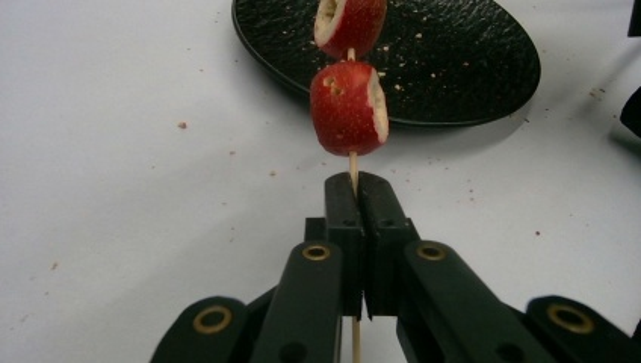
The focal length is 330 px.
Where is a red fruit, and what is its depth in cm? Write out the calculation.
Position in the image: (345, 91)
Opposite edges: (342, 62), (354, 152)
Size in the image = sqrt((354 - 342)^2 + (152 - 62)^2) = 91 px
Real size: about 2.5 cm
Depth = focal length * real size / size in the image = 330 * 2.5 / 91 = 9.1 cm
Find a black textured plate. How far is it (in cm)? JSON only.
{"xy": [452, 56], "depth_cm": 22.9}
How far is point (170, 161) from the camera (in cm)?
15.9
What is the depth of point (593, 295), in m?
0.145
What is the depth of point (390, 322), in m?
0.116
